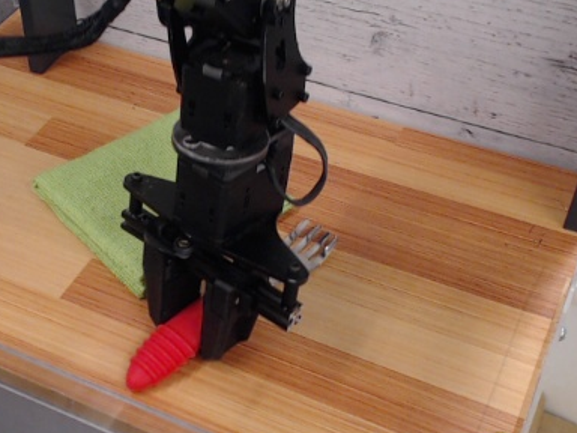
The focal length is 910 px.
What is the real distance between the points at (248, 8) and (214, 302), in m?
0.14
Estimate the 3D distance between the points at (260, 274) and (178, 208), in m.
0.05
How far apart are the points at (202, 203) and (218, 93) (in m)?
0.05
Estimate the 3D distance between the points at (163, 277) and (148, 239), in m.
0.02
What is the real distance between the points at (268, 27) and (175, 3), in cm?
3.7
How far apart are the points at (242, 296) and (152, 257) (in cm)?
5.0
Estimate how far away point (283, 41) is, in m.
0.34
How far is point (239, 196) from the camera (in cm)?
38.0
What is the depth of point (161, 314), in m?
0.43
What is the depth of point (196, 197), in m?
0.38
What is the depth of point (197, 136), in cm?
36.6
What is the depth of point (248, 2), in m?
0.31
